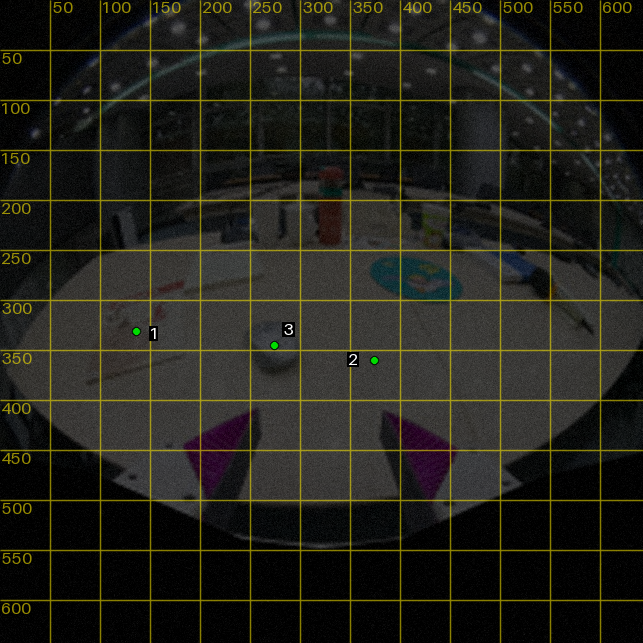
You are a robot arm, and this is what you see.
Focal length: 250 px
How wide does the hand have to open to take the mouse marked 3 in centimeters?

About 6.1 centimeters

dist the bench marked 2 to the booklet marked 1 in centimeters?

About 41.8 centimeters

